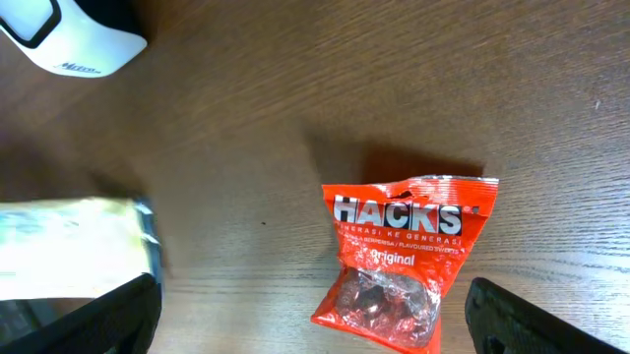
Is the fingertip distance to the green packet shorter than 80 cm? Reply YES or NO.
YES
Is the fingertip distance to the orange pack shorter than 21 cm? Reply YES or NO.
YES
